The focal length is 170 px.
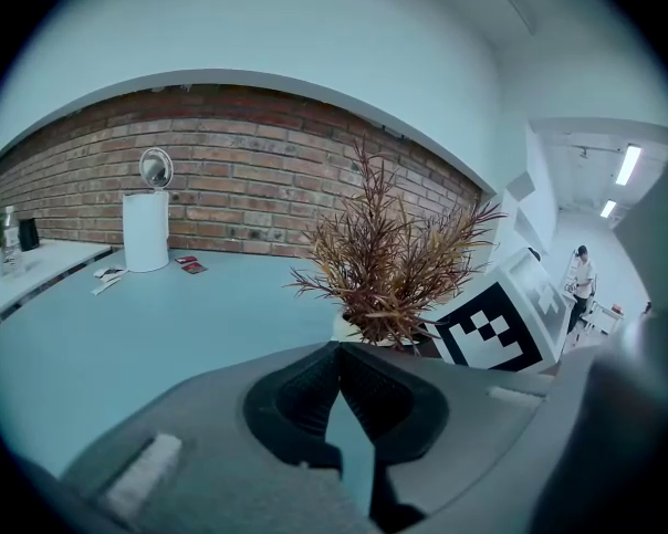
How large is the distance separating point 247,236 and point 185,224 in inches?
10.20

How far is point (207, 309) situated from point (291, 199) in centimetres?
49.7

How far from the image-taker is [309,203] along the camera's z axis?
65.0cm

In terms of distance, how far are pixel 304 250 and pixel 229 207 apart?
1.143ft

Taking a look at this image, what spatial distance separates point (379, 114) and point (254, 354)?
841 mm

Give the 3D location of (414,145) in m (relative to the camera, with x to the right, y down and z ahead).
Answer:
(0.412, -0.625, 0.692)

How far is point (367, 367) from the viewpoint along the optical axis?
80 millimetres

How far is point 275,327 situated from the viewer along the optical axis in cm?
28.2

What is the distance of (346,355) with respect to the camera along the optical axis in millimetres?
98

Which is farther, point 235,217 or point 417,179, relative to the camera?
point 417,179

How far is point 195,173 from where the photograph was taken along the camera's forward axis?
467 millimetres

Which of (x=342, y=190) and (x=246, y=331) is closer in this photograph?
(x=246, y=331)

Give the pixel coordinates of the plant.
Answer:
(396, 259)

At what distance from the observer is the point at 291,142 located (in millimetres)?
543

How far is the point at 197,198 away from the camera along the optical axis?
1.645 feet

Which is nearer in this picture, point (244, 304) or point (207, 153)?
point (244, 304)

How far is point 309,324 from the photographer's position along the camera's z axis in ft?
1.020

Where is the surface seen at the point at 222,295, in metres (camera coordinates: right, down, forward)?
(-0.250, 0.066, 0.334)
